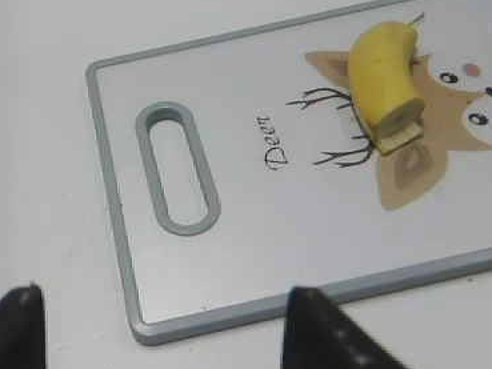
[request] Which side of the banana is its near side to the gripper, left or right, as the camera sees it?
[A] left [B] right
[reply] A
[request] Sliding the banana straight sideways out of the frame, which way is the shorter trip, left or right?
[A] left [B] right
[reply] B
